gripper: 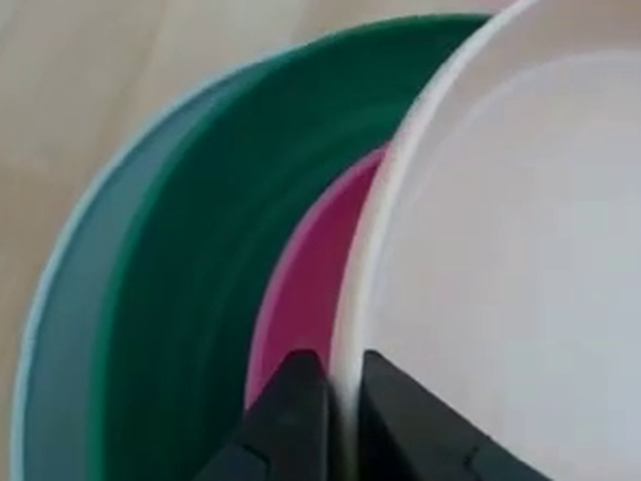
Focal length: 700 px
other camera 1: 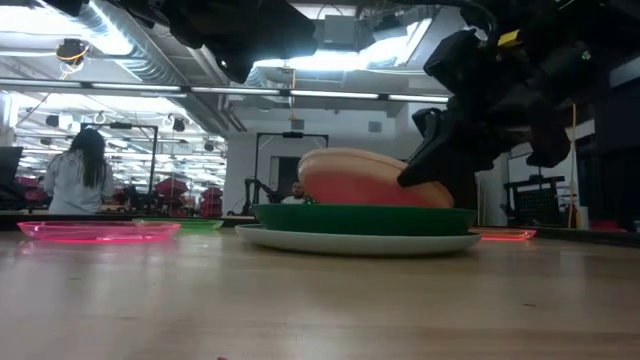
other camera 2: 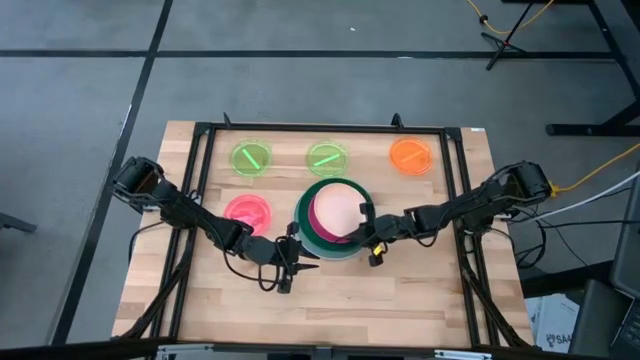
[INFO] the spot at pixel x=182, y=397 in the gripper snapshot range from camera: 13.4 centimeters
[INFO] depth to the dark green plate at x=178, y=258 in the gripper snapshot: 14.7 centimeters
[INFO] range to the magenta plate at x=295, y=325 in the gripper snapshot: 14.2 centimeters
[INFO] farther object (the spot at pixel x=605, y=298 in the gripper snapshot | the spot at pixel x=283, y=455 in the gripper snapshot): The spot at pixel x=605, y=298 in the gripper snapshot
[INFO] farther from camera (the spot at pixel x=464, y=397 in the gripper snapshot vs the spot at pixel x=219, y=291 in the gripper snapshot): The spot at pixel x=219, y=291 in the gripper snapshot
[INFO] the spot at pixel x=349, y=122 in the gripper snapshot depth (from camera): 18.6 centimeters
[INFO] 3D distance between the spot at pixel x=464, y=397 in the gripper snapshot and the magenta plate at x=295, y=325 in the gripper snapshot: 3.6 centimeters
